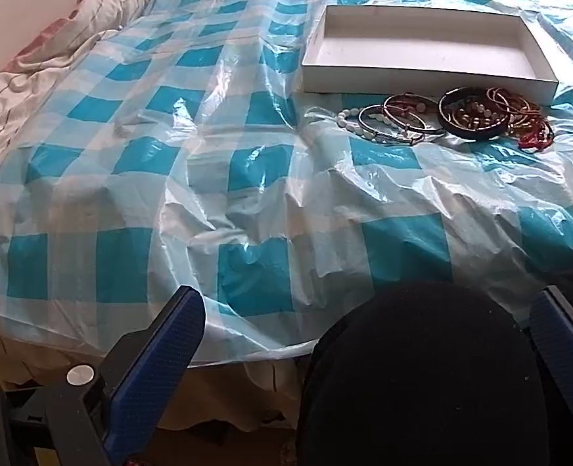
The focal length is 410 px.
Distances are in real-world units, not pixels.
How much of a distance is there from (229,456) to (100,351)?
15.99 inches

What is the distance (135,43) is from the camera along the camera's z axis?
0.583 m

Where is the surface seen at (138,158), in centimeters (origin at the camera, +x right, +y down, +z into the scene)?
(-13.6, -6.3, 34.7)

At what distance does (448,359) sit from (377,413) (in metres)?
0.044

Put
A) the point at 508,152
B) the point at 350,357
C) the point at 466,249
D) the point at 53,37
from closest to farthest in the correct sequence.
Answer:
the point at 350,357 < the point at 466,249 < the point at 508,152 < the point at 53,37

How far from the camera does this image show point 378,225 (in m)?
0.273

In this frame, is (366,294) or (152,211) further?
(152,211)

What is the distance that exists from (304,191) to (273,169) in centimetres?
4.5

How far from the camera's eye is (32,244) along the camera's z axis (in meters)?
0.313

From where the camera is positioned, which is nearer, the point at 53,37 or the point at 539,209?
the point at 539,209

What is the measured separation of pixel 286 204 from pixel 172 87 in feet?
0.811

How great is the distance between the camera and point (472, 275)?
0.247m

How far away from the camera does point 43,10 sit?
70.2 cm

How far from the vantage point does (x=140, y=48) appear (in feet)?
1.855

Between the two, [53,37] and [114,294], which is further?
[53,37]

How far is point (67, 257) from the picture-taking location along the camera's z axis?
305mm

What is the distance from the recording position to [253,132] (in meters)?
0.399

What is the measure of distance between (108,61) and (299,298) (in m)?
0.471

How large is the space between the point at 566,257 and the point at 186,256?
0.277 meters

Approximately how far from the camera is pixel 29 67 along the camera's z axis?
1.758ft

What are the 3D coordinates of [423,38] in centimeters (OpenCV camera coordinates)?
(18.3, -26.7, 48.8)

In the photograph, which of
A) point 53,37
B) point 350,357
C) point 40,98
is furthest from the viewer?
point 53,37

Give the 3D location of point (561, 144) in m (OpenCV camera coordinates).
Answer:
(0.255, -0.077, 0.309)
